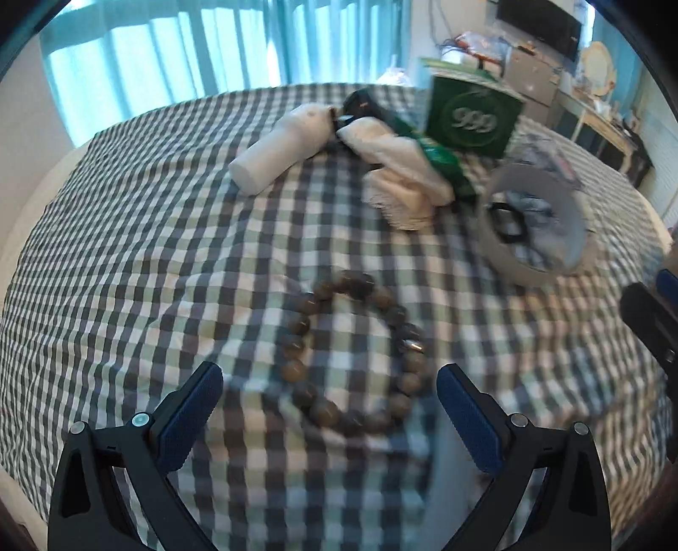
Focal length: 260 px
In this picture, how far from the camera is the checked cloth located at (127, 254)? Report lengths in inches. 6.1
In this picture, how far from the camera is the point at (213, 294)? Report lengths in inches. 5.4
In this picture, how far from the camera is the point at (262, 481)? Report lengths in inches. 3.6
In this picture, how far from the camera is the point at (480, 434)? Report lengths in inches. 2.6
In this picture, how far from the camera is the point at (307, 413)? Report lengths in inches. 4.0
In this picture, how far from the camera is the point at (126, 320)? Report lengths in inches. 5.1
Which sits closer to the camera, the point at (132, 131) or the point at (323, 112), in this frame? point at (323, 112)
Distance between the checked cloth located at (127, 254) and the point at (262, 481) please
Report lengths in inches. 7.0
